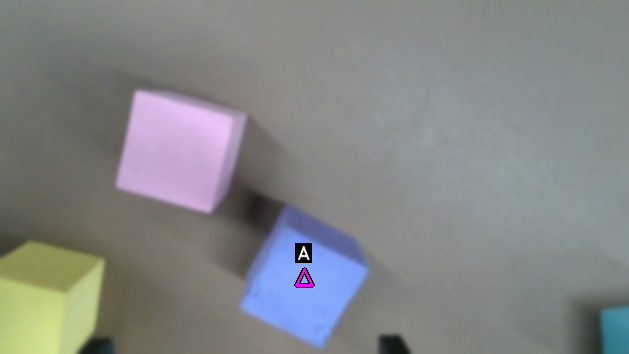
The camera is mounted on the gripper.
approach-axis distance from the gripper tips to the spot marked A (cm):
11.2
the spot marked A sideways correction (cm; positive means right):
+2.9
